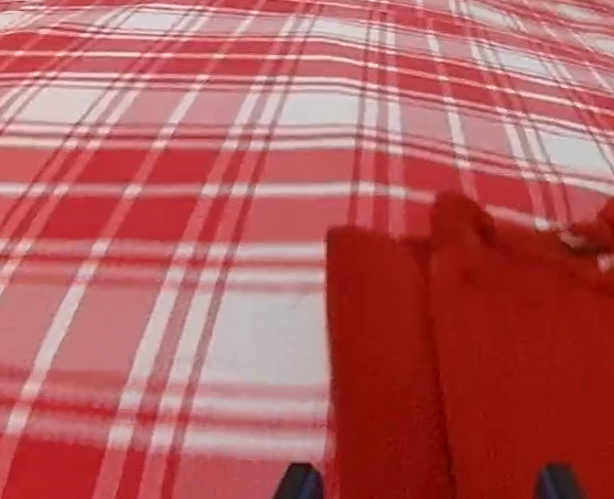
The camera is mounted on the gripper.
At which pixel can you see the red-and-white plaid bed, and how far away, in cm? x=75, y=188, 25.8 cm
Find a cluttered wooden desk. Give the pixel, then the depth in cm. I can't see the cluttered wooden desk here.
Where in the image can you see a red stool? This photo doesn't show any red stool.
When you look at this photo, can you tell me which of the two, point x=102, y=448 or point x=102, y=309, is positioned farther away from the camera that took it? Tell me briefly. Between point x=102, y=448 and point x=102, y=309, the one lying at greater depth is point x=102, y=309.
